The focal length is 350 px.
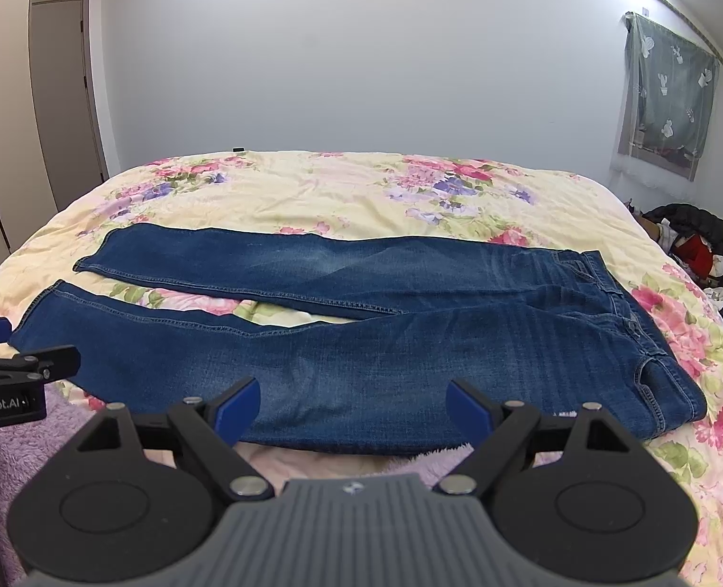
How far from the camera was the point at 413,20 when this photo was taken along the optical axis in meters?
1.626

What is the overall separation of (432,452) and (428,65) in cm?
213.0

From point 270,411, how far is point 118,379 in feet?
0.675

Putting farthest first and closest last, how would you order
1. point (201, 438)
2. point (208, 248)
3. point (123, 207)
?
point (123, 207) > point (208, 248) > point (201, 438)

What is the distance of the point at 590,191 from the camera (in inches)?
34.60

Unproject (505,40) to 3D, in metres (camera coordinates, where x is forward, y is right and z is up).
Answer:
(1.577, 0.858, 1.496)

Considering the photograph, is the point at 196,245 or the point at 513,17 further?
the point at 513,17

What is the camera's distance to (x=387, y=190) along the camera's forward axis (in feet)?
2.725

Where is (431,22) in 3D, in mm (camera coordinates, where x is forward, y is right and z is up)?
(1611, 418, 1593)

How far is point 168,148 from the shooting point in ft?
7.794

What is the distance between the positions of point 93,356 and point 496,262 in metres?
0.647

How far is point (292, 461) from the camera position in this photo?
1.001 feet

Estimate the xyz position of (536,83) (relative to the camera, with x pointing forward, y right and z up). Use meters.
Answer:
(1.690, 1.068, 1.272)

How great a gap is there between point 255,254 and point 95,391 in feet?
1.176

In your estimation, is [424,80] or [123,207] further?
[424,80]

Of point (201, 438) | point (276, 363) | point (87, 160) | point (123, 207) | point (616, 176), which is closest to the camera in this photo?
point (201, 438)

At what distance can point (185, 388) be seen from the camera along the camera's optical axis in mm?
361

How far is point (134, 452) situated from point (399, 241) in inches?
23.71

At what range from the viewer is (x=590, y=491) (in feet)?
0.157

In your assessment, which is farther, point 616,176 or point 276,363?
point 616,176

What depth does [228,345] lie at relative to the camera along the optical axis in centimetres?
41.4

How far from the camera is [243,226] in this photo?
2.251 ft

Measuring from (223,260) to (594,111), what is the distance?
2321 mm
